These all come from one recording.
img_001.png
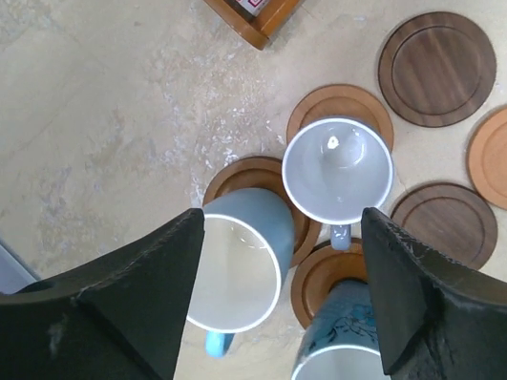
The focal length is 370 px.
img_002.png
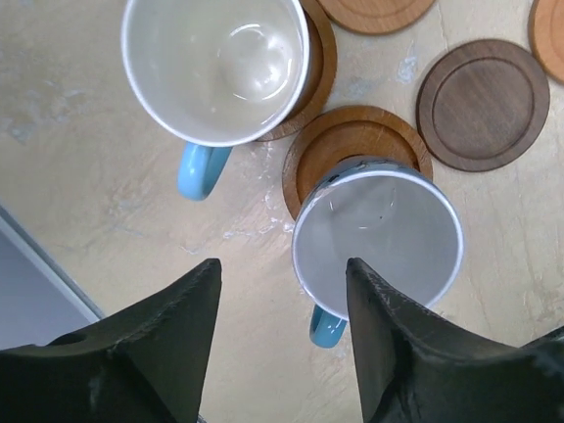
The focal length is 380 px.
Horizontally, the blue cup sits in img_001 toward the right.
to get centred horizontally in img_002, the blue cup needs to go left.
